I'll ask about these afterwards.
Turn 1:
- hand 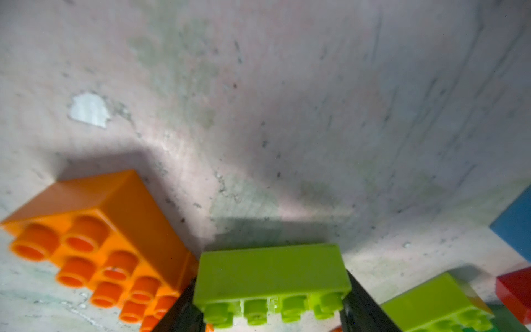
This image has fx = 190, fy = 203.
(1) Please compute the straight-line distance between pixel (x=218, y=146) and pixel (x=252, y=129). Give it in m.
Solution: Approx. 0.013m
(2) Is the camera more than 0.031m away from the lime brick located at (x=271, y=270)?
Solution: Yes
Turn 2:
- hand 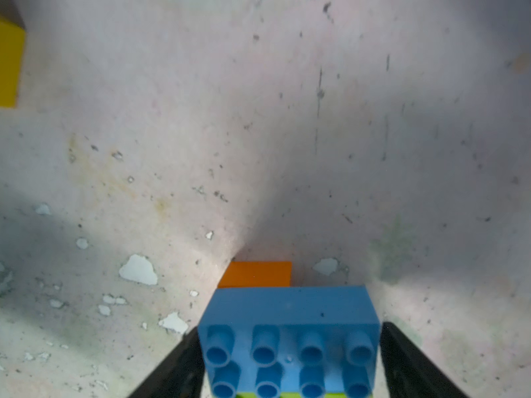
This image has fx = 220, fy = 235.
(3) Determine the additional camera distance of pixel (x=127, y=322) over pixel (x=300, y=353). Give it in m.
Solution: Approx. 0.068m
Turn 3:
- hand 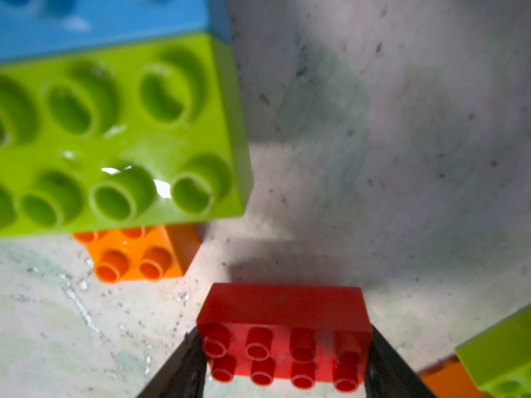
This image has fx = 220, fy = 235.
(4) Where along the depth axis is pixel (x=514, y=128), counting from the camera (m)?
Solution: Approx. 0.070m
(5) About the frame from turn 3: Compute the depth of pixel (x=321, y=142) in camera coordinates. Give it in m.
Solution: Approx. 0.078m
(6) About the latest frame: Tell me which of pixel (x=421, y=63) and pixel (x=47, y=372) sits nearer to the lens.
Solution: Pixel (x=421, y=63)
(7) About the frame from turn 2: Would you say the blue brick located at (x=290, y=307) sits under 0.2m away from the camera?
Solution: Yes
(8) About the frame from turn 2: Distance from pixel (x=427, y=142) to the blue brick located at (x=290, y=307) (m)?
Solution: Approx. 0.085m
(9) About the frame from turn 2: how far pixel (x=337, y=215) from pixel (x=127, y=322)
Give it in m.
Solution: Approx. 0.139m
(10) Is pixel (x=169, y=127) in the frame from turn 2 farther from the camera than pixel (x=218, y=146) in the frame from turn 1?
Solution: Yes
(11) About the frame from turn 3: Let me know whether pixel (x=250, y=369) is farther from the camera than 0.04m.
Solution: Yes
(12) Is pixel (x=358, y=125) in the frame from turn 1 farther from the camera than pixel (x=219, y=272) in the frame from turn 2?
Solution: No
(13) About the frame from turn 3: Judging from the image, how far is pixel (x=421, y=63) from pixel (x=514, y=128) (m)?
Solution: Approx. 0.039m
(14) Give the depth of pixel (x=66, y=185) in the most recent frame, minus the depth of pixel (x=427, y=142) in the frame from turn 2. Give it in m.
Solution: -0.041m
